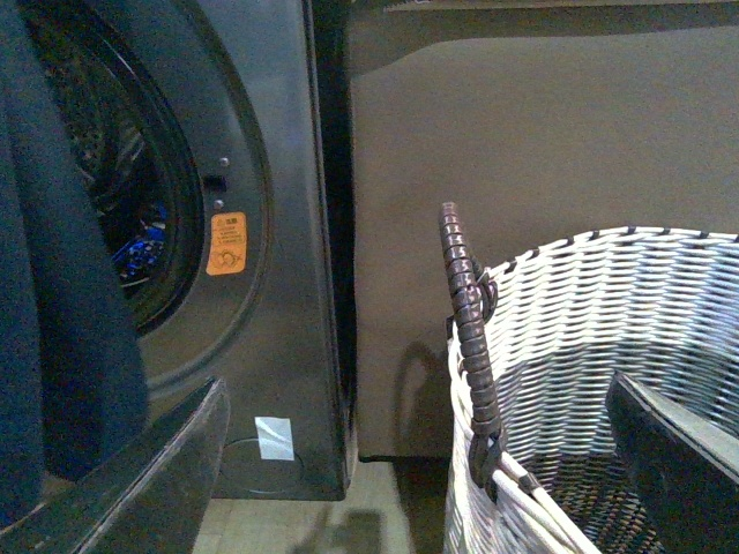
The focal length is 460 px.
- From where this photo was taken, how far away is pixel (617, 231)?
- 0.406m
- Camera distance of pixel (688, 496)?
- 0.077m
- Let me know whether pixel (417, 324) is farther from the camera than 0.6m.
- no
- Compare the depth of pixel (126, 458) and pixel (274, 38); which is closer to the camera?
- pixel (126, 458)
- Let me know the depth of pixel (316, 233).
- 0.405m
